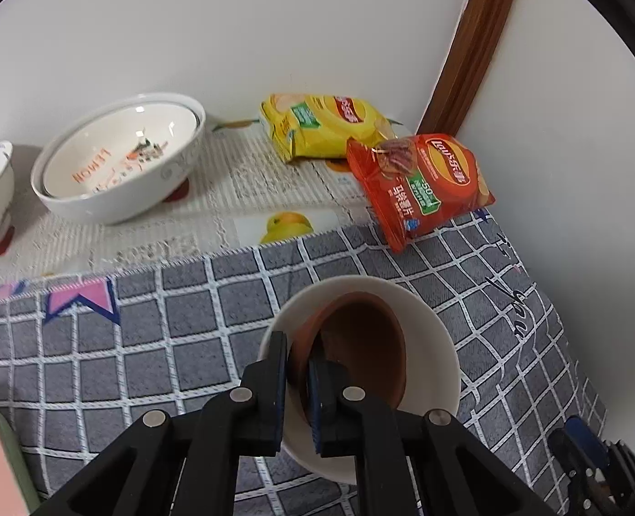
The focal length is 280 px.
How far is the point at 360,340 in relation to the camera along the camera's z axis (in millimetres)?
140

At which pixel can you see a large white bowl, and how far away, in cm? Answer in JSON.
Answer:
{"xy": [116, 166], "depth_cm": 25.0}

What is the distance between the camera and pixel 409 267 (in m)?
0.259

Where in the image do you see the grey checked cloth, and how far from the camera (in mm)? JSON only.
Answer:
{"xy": [116, 362], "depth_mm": 155}

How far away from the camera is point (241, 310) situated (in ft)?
0.658

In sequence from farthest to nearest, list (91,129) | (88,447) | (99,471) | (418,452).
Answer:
(91,129), (88,447), (418,452), (99,471)

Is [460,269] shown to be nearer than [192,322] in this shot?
No

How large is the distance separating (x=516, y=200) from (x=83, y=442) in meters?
0.648

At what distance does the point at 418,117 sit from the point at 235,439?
0.596 meters

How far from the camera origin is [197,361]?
0.565 feet

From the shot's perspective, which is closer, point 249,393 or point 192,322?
point 249,393

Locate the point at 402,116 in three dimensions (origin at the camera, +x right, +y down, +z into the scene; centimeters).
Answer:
(17.1, -27.7, 48.1)

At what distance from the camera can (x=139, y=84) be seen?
24.9 cm

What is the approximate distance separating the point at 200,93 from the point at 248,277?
0.272 m

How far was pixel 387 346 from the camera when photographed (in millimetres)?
137

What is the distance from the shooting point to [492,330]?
0.740 feet

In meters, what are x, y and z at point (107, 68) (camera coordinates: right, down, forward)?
(-0.248, -0.238, 0.208)

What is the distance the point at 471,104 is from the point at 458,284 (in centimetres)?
39.7

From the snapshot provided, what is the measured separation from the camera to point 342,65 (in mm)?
354

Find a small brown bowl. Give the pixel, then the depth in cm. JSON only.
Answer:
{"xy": [357, 343], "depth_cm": 14.1}
